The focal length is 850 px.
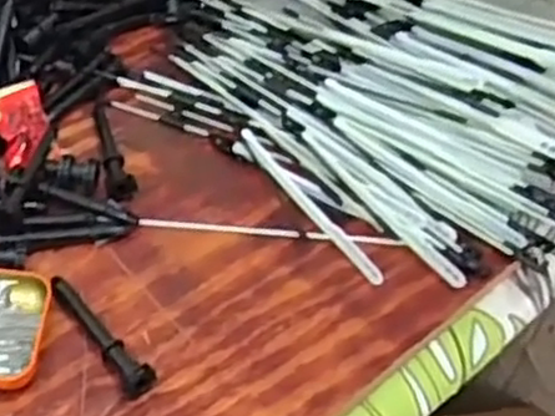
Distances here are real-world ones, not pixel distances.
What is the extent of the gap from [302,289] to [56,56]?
27.0 cm

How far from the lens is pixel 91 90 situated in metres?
0.643

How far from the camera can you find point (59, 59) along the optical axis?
2.122 ft

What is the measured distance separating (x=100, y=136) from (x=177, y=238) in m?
0.115

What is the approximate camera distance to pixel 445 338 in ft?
1.829

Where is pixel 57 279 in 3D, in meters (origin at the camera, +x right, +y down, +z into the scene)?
(-0.137, 0.045, 0.517)

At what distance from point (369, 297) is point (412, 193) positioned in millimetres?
82

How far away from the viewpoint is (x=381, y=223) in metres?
0.582

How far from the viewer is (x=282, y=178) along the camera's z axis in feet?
1.946

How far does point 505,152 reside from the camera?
61.6 centimetres

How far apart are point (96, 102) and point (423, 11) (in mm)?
270

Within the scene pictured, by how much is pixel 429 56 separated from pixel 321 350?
0.275m

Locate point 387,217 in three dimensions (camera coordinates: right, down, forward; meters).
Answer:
(0.067, 0.005, 0.582)

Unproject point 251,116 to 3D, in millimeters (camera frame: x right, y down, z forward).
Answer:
(-21, -67, 623)

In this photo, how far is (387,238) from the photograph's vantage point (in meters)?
0.579

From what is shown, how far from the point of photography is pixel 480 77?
64.7 centimetres

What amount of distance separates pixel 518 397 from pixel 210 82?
28.47 inches

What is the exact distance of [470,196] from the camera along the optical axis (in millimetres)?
594
